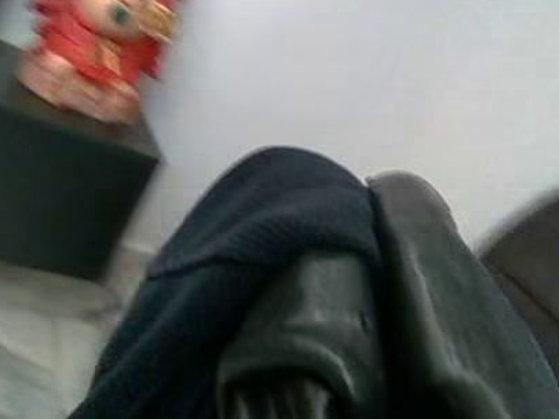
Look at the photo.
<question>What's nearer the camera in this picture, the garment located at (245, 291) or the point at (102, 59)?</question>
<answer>the garment located at (245, 291)</answer>
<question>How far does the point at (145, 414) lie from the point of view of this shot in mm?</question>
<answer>74mm</answer>
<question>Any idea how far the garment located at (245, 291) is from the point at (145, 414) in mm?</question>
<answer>23mm</answer>
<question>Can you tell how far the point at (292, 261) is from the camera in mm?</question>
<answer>66mm</answer>
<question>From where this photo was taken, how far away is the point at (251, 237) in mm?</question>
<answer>67mm</answer>
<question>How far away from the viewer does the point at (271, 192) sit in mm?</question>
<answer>78mm</answer>
